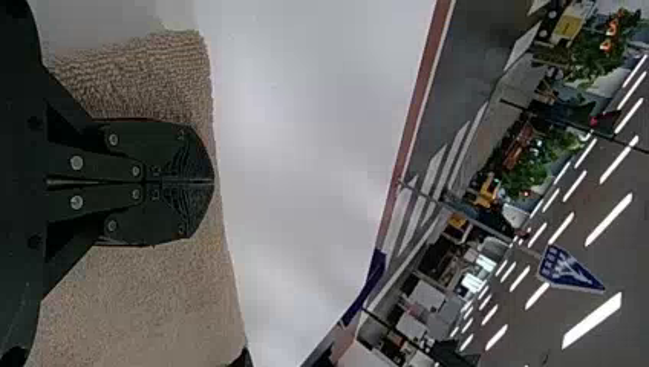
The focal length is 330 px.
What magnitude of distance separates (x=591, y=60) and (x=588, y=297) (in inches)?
189.61

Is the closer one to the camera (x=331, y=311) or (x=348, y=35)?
(x=348, y=35)

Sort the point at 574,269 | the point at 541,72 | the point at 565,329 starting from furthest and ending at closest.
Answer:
the point at 541,72 → the point at 565,329 → the point at 574,269

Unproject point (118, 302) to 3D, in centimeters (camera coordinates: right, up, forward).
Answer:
(-14.0, -8.2, 22.3)

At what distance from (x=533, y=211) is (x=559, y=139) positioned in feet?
6.700

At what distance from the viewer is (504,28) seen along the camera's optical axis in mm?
4184

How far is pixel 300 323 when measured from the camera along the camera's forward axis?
1.920ft

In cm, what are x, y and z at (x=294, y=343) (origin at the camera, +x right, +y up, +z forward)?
(-5.6, -30.2, 61.6)

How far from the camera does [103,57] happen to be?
154mm

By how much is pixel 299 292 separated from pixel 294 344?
0.572 feet

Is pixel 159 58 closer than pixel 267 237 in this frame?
Yes

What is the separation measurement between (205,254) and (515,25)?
5.550m

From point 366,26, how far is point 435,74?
296.8 cm

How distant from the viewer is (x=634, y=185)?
5.095m

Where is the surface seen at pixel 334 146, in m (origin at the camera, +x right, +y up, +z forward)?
(0.011, 0.041, 0.380)

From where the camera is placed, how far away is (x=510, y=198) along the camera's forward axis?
9190mm

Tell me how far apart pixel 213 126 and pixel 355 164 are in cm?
25.5

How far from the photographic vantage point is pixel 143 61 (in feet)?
0.554

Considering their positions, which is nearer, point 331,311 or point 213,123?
point 213,123

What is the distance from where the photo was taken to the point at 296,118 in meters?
0.298

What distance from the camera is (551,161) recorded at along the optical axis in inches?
351.34

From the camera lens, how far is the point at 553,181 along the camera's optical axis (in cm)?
887.6

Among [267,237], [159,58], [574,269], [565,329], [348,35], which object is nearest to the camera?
[159,58]
